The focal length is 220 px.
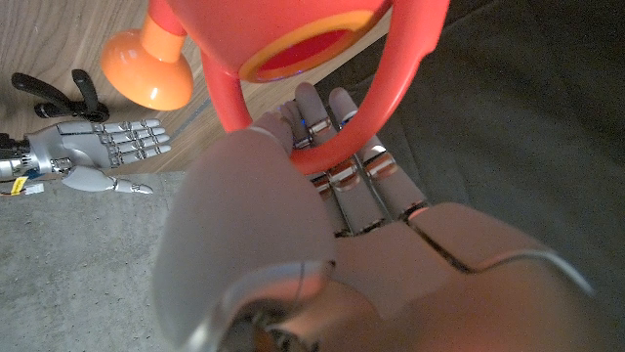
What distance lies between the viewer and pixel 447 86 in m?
0.52

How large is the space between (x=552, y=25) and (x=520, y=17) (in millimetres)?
55

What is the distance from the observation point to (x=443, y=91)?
526 millimetres

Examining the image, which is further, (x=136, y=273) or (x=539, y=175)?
(x=136, y=273)

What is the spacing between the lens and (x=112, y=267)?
75.6cm

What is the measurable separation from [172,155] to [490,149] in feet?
3.32

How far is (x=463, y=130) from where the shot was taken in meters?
0.52

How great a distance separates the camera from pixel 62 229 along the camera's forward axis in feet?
2.27

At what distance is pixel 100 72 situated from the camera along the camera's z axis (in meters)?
0.40

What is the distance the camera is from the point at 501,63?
1.533ft

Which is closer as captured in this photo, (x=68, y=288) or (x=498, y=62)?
(x=498, y=62)

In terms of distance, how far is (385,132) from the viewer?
2.008 ft

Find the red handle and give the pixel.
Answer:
(392, 98)

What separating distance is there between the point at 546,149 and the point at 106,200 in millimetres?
1288

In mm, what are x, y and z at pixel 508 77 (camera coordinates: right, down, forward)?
(428, -204, 463)

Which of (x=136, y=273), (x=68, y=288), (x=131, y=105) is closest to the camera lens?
(x=131, y=105)

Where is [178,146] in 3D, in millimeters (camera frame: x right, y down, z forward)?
(-471, -119, 790)

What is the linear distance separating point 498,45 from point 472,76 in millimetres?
67
